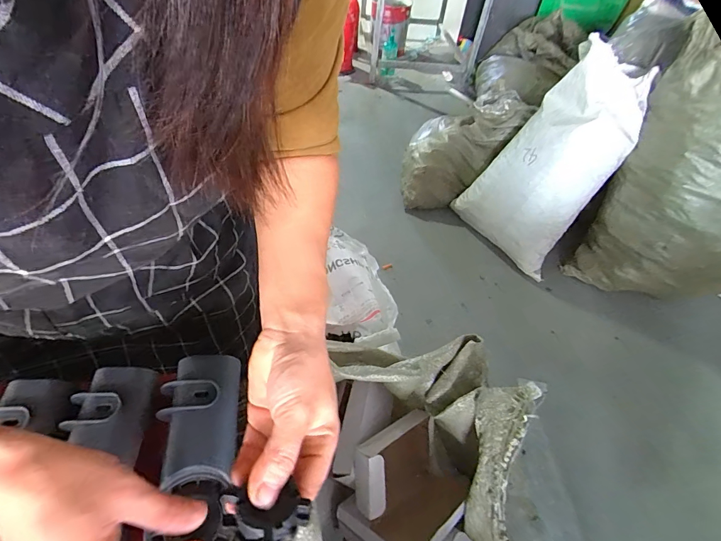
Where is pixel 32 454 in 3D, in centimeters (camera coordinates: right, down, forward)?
(-17.8, 10.0, 20.8)

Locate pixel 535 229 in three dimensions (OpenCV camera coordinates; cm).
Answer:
(65.1, -15.1, 142.3)

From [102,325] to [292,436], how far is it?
0.782 feet

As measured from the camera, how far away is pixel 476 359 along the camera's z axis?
51.0cm

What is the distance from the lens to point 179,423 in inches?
12.82

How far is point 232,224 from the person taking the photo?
404 millimetres

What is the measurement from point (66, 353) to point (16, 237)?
38.7 centimetres

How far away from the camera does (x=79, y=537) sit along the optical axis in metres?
0.201

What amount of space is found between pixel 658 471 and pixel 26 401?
4.732 ft

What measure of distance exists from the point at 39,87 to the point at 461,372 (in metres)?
0.495

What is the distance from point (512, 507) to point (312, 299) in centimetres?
28.0

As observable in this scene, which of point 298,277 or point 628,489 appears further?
point 628,489

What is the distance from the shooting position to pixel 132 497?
0.225 metres

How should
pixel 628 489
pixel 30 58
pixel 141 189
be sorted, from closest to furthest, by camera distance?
pixel 30 58 → pixel 141 189 → pixel 628 489

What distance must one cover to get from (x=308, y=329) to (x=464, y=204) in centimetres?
141.6

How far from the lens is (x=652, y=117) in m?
1.052

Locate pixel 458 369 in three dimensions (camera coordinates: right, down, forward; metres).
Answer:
(0.131, 0.132, 0.509)

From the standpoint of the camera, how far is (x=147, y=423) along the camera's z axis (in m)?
0.334

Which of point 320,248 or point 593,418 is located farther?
point 593,418

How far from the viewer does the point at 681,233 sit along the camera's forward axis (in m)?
1.280

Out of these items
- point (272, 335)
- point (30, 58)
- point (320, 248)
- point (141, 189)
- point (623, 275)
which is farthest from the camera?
point (623, 275)

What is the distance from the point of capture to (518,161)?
1.389 meters

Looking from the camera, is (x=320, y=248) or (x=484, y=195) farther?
(x=484, y=195)
